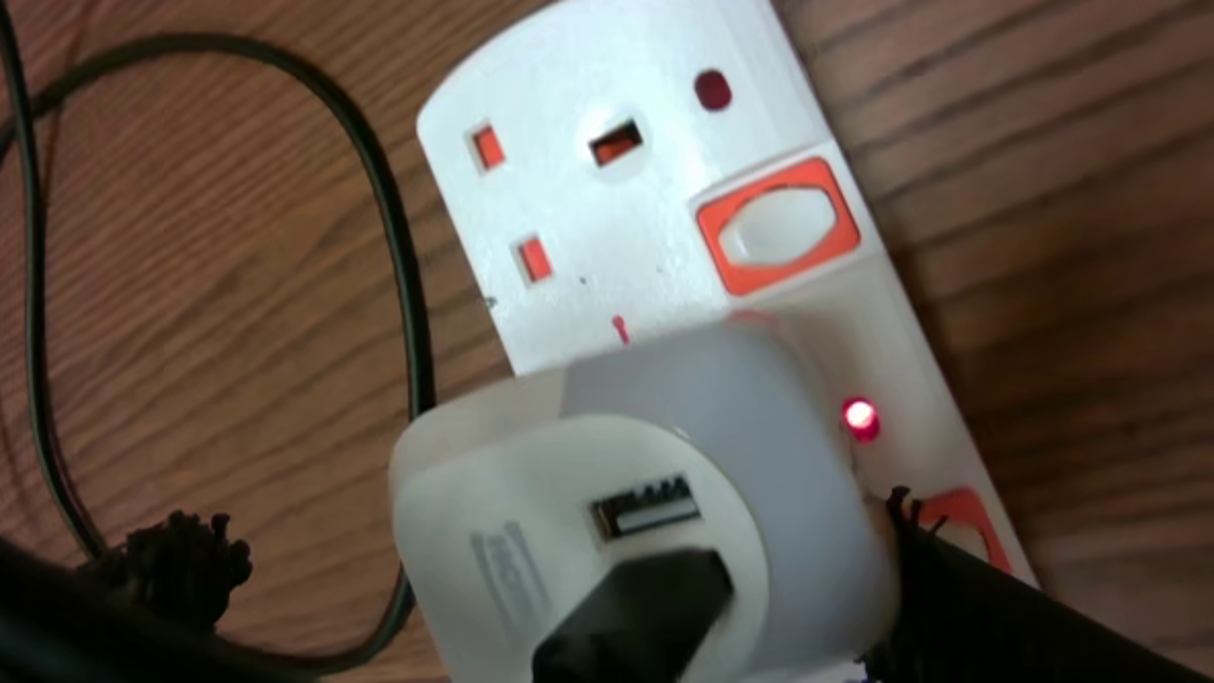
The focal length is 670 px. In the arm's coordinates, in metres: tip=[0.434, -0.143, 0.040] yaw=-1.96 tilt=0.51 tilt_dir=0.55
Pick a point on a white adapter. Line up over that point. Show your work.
White adapter: pixel (620, 458)
Going straight down, the gripper lands at: (550, 555)
Gap right in the image ≈ 0.014 m
Gap up in the image ≈ 0.020 m
Image right, in the arm's axes = (cos(yaw), sin(yaw)) = (cos(-1.96), sin(-1.96)) = (-0.379, -0.925)
Image up, in the arm's axes = (-sin(yaw), cos(yaw)) = (0.925, -0.379)
Move = gap right × image right + gap up × image up = 0.014 × (-0.379, -0.925) + 0.020 × (0.925, -0.379) = (0.013, -0.021) m
Target = tip + move = (0.434, -0.143) + (0.013, -0.021) = (0.447, -0.164) m
Distance to move = √(0.013² + (-0.021)²) = 0.025 m
Lined up to begin with (within 0.02 m)? 0.025 ≥ 0.02, so no
